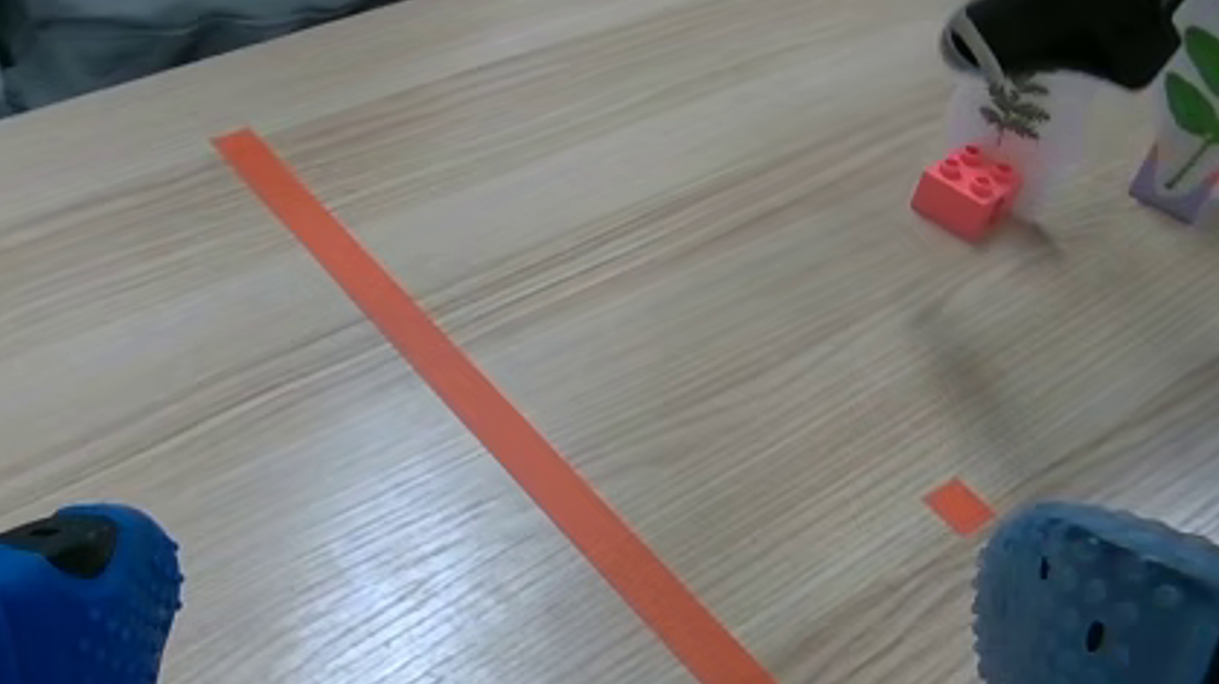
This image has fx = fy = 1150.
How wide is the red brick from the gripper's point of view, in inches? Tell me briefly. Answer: Something like 1.5 in.
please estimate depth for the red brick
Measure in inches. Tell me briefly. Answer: That's 19.2 in.
